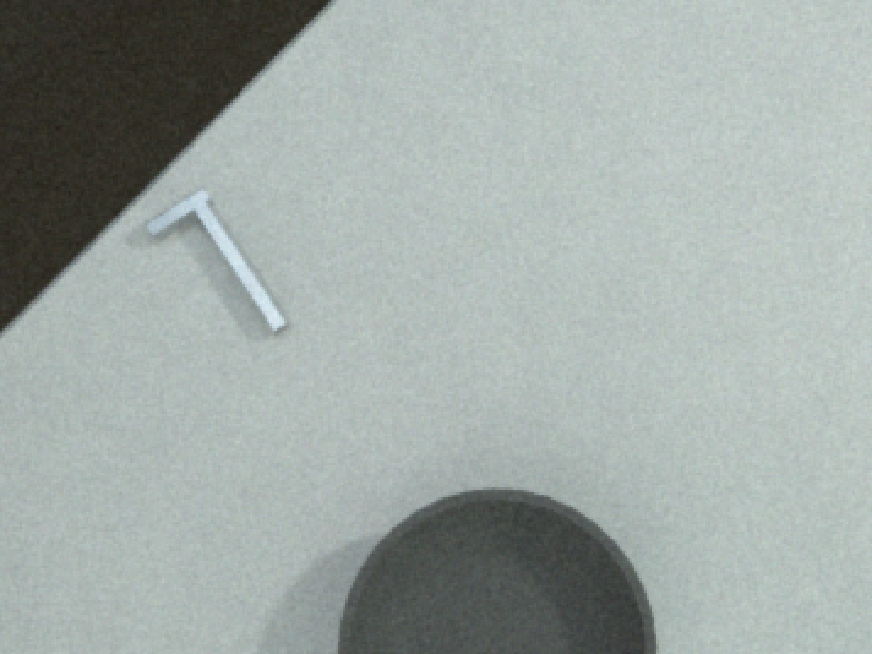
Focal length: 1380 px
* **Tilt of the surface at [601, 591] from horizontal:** 47°
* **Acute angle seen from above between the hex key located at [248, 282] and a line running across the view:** 56°
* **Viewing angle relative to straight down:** 9°
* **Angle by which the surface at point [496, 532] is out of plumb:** 47°
